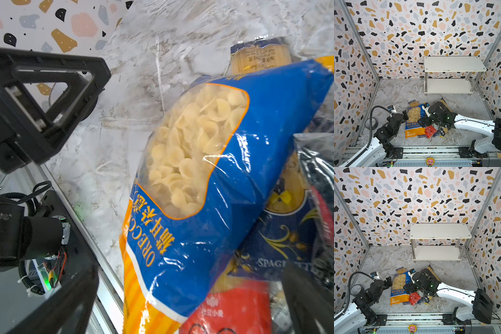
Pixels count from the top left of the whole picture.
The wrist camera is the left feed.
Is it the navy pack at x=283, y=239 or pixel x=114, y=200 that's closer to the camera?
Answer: The navy pack at x=283, y=239 is in front.
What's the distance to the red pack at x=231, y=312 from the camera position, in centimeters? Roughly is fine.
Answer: Looks like 15 centimeters.
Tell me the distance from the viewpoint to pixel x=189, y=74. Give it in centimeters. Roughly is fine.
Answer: Approximately 33 centimeters.
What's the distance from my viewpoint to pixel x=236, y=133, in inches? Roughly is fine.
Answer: The depth is 5 inches.
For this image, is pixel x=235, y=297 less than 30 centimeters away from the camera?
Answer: Yes
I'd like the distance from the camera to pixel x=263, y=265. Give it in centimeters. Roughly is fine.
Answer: That's 14 centimeters.
